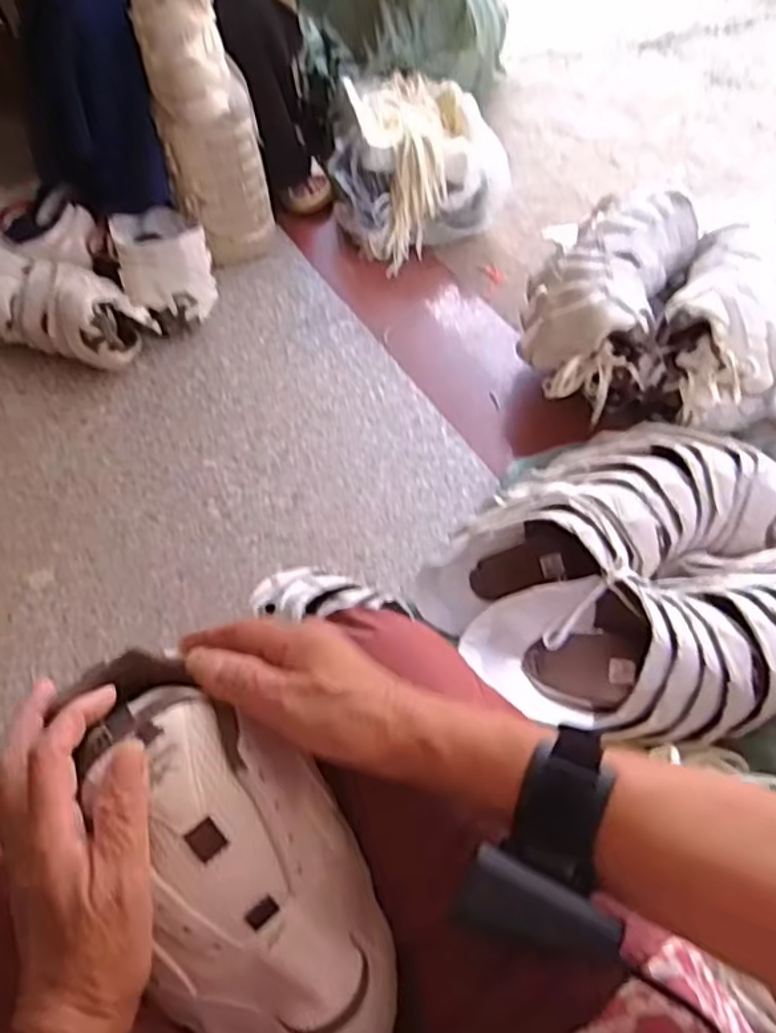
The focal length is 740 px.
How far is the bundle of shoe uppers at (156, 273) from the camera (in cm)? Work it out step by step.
Edges: (163, 207), (186, 325)
Actual size ≈ 21.3 cm
Apparent size = sqrt((186 - 163)^2 + (325 - 207)^2) = 120 px
Depth = focal length * actual size / apparent size = 740 * 21.3 / 120 = 131.3 cm
